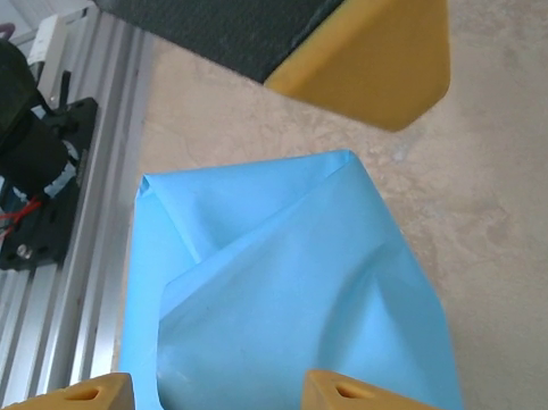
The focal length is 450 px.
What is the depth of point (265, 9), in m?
0.076
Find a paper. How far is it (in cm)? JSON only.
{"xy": [275, 270], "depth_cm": 10.4}
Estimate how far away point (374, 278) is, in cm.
11.1
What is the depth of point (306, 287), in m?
0.104
